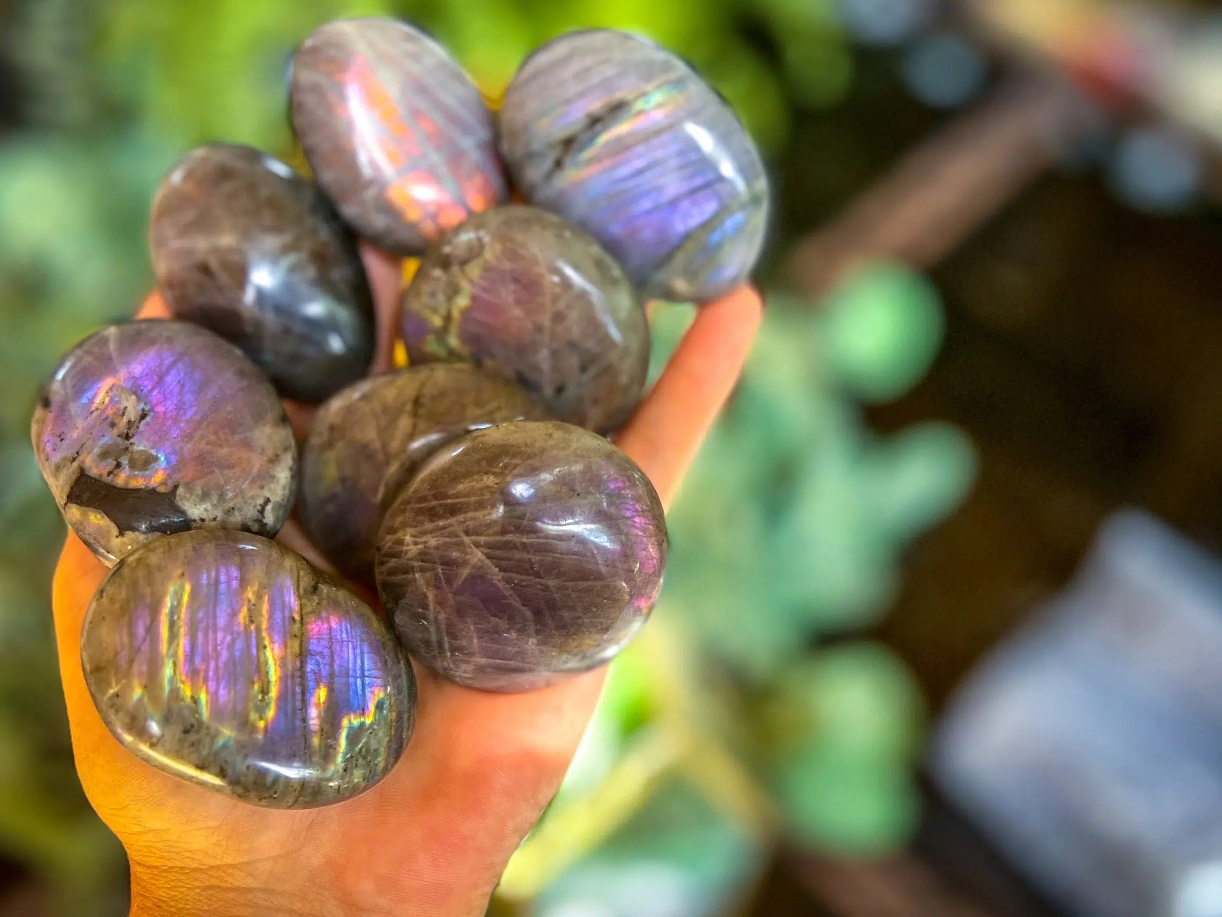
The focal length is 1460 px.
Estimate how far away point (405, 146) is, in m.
0.308
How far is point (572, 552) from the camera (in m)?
0.255
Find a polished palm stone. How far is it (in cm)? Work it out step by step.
Pixel: (247, 671)
Opposite edges: (93, 601), (406, 745)
Size in the image = sqrt((406 - 93)^2 + (745 - 601)^2) = 345 px
Real size: about 5.8 cm
Distance from the camera = focal length * real size / size in the image = 1460 * 5.8 / 345 = 24.5 cm
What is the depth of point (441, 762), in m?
0.265
